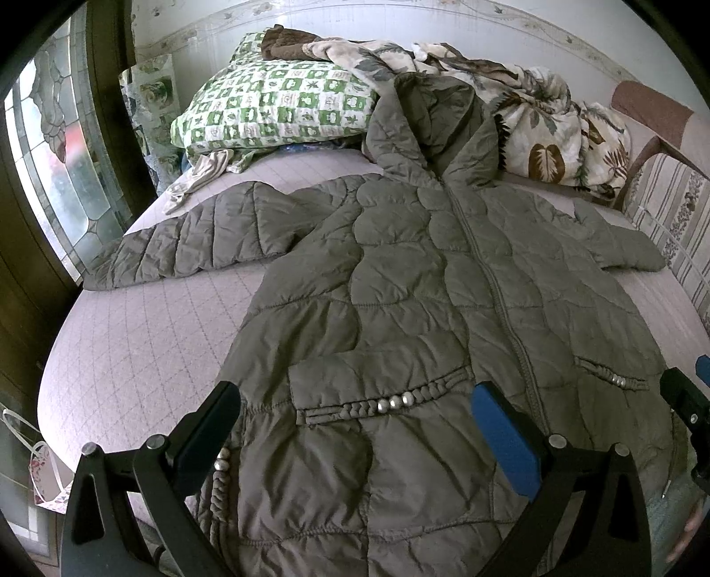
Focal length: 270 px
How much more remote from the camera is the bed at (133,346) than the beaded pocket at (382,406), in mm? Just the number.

63

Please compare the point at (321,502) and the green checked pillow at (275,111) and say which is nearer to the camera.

point at (321,502)

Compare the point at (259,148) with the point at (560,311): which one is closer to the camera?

point at (560,311)

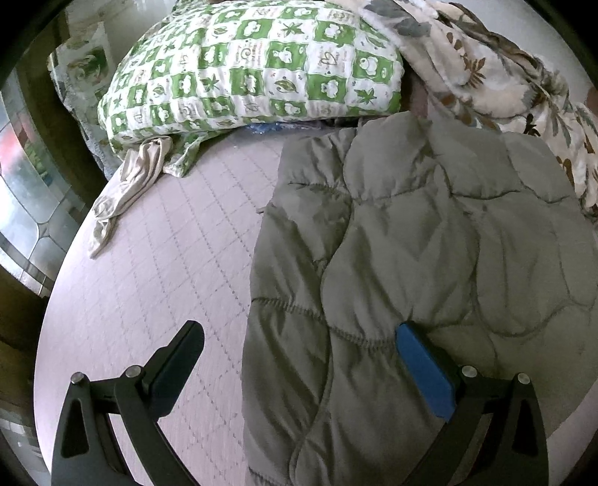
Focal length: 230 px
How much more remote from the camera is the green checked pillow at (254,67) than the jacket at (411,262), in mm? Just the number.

83

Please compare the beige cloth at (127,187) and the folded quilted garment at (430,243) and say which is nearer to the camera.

folded quilted garment

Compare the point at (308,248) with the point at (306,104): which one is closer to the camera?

point at (308,248)

